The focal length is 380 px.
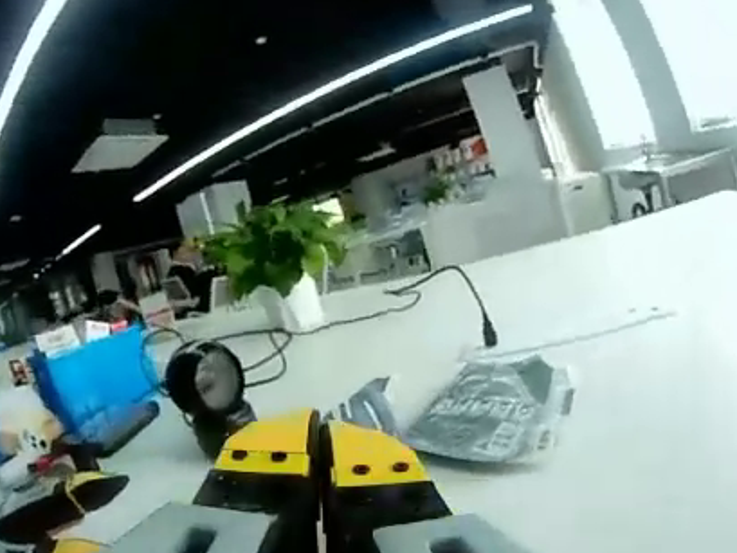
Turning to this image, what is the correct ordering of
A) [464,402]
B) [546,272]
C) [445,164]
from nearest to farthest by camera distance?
1. [464,402]
2. [546,272]
3. [445,164]

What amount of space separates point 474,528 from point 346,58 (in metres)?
4.017

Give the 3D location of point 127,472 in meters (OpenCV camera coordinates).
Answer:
(-0.295, 0.262, 0.366)

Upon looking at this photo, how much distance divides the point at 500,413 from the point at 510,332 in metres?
0.214

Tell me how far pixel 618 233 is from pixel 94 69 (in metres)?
3.380

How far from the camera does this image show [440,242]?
45.86 inches

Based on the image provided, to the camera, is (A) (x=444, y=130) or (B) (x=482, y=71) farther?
(A) (x=444, y=130)

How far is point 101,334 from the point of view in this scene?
0.570 metres

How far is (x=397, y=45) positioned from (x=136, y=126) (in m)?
2.843

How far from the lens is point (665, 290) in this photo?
0.408m

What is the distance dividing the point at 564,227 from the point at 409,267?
134.91 inches

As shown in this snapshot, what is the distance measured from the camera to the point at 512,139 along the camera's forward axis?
4804mm

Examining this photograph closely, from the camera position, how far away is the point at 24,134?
2.305m

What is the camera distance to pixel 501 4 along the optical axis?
2.903 meters

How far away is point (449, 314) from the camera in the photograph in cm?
67.9

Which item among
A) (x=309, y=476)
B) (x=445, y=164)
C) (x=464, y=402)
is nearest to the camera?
(x=309, y=476)

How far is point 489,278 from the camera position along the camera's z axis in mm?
823

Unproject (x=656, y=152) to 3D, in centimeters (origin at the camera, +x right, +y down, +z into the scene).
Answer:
(191.3, -73.0, 187.6)

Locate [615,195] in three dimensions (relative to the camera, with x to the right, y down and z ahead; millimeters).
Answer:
(1714, -498, 2193)

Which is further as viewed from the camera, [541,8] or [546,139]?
[546,139]

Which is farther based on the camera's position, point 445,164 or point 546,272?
point 445,164

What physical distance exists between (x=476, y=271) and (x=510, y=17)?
11.787 feet

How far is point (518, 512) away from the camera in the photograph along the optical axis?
209 millimetres
